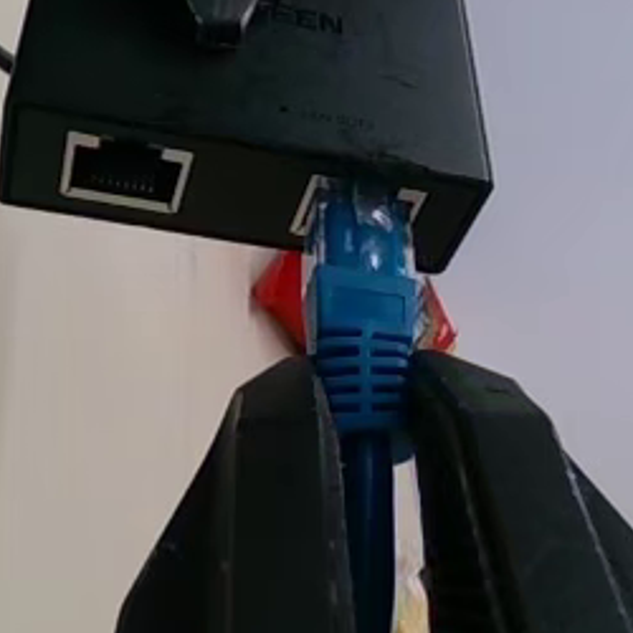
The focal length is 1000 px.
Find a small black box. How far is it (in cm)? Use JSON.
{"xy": [150, 130], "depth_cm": 11.6}
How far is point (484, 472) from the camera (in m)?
0.074
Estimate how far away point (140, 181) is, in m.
0.123
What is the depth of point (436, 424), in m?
0.085
